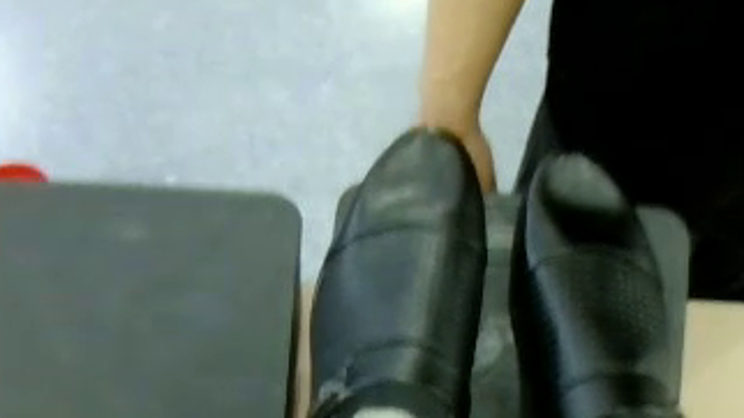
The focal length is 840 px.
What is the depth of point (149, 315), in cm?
47.2
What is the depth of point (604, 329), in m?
0.41
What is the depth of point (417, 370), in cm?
38.8
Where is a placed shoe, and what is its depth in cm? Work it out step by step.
Location: (590, 299)
Edge pixels: (533, 402), (678, 397)
Span in pixels = √((678 - 533)² + (402 - 397)²) = 145 px
Actual span ≈ 7.5 cm
Distance = focal length × actual span / span in pixels = 840 × 7.5 / 145 = 43.4 cm
